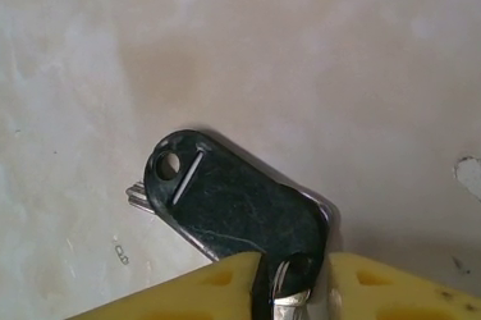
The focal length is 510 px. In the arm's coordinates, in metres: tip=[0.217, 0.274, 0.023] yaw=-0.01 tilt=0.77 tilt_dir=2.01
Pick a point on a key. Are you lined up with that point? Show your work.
Key: at (223, 204)
Going straight down, the gripper lands at: (316, 270)
Error right in the picture ~ -0.021 m
Error up in the picture ~ 0.014 m
Picture right, in the arm's axes = (cos(yaw), sin(yaw)) = (cos(-0.01), sin(-0.01)) = (1.000, -0.010)
Picture up, in the arm's axes = (-sin(yaw), cos(yaw)) = (0.010, 1.000)
Move = error right * picture right + error up * picture up = -0.021 * (1.000, -0.010) + 0.014 * (0.010, 1.000) = (-0.021, 0.014) m
Goal = tip + move = (0.217, 0.274) + (-0.021, 0.014) = (0.196, 0.288) m
Length of the move = sqrt((-0.021)**2 + 0.014**2) = 0.025 m
Lined up (within 0.02 m)? 0.025 >= 0.02, so no
